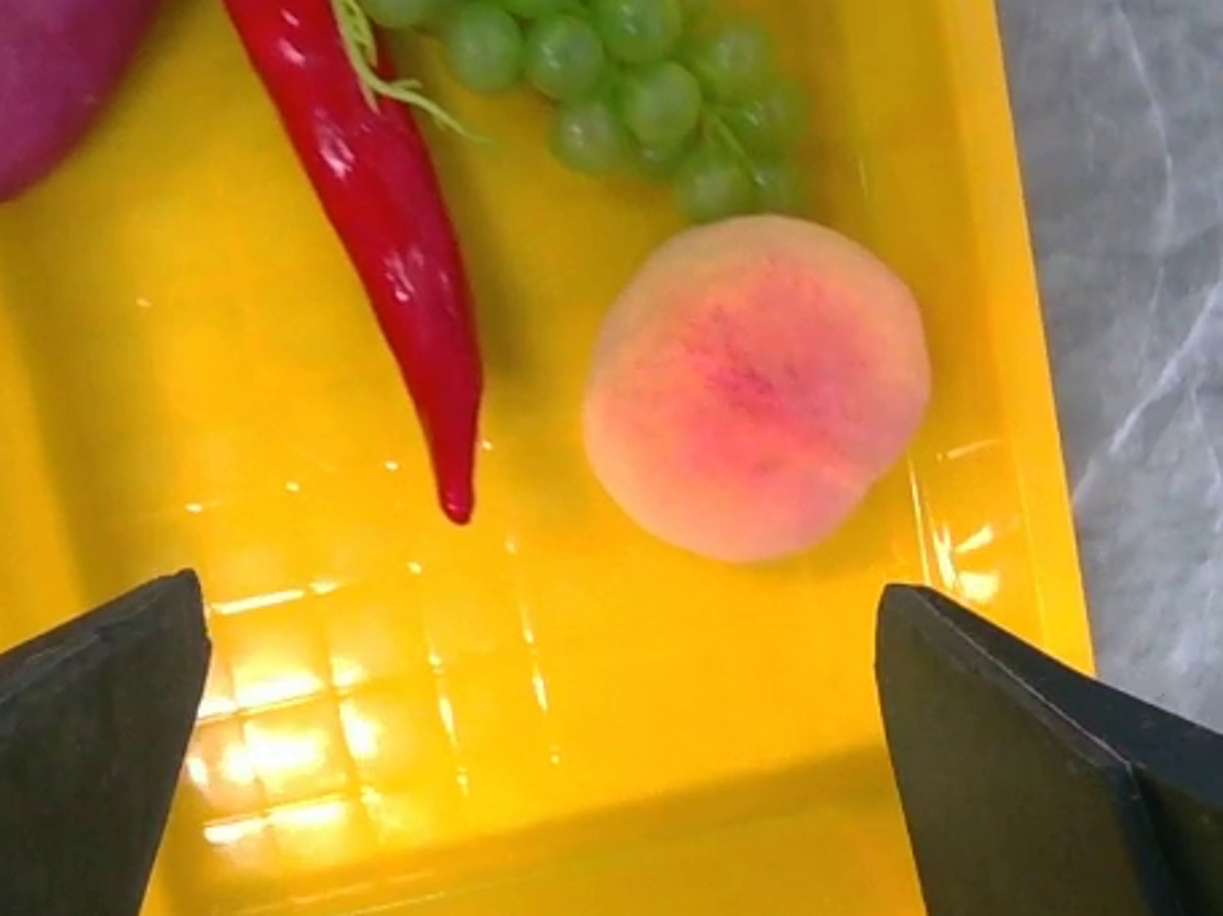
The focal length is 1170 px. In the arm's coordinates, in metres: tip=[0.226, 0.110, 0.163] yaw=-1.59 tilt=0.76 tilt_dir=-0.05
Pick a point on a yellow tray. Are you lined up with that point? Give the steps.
Yellow tray: at (536, 850)
Spot straight below the gripper: (546, 462)
Offset right in the image ≈ -0.003 m
Offset up in the image ≈ -0.106 m
Image right, in the arm's axes = (cos(yaw), sin(yaw)) = (cos(-1.59), sin(-1.59)) = (-0.019, -1.000)
Image up, in the arm's axes = (-sin(yaw), cos(yaw)) = (1.000, -0.019)
Move = offset right * image right + offset up * image up = -0.003 * (-0.019, -1.000) + (-0.106) * (1.000, -0.019) = (-0.106, 0.005) m
Target = tip + move = (0.226, 0.110) + (-0.106, 0.005) = (0.120, 0.115) m
Length of the move = sqrt((-0.106)^2 + 0.005^2) = 0.106 m
Lined up (within 0.02 m)? 0.106 >= 0.02, so no
